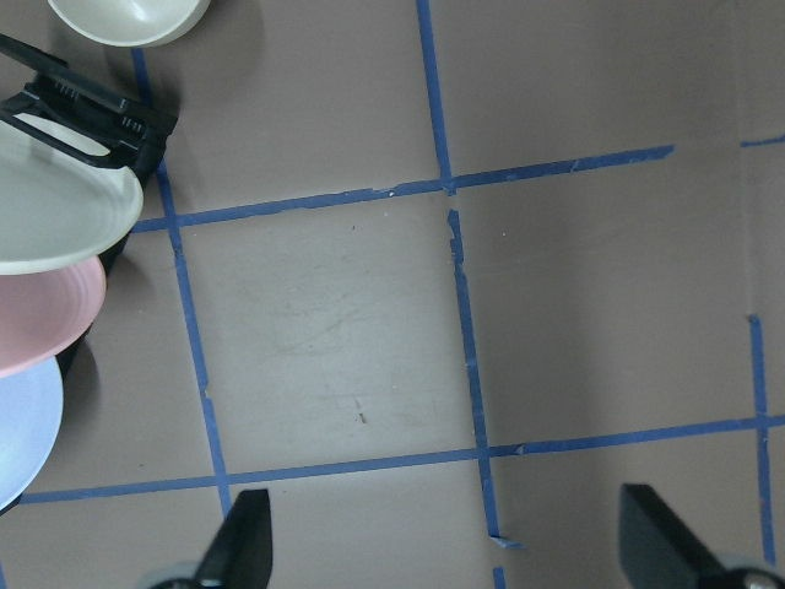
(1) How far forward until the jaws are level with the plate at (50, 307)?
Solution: About 25.3 centimeters.
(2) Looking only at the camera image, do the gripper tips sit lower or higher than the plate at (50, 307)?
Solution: The gripper tips are lower in the camera image.
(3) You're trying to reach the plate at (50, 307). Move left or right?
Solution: Left, as far as I can tell.
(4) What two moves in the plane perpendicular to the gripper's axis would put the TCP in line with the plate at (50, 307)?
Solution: Move 26.2 centimeters left and 2.3 centimeters up.
